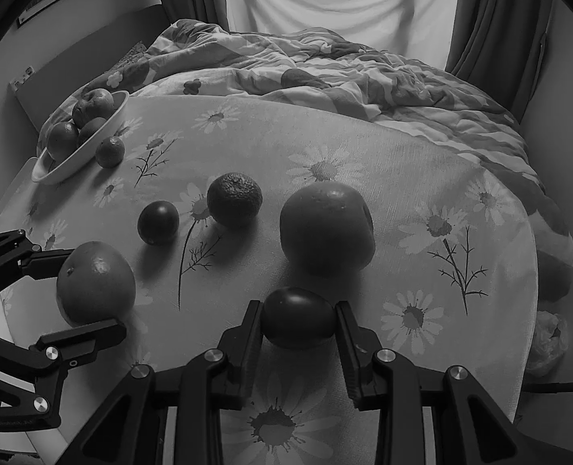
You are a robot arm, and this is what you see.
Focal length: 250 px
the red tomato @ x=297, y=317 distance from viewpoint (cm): 10
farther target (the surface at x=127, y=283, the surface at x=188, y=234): surface at x=188, y=234
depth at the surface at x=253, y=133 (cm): 23
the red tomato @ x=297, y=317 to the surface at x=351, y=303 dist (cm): 5
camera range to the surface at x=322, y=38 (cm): 85
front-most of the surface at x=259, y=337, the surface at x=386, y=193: surface at x=259, y=337
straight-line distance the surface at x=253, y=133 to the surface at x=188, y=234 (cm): 12
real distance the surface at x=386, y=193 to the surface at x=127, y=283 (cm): 19
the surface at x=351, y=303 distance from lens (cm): 14
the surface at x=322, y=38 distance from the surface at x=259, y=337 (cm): 119
